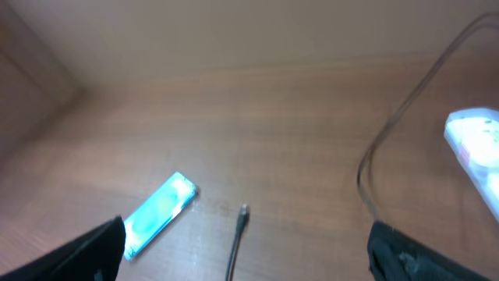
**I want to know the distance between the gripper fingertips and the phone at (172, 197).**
about 36.9 centimeters

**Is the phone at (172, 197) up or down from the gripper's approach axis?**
down

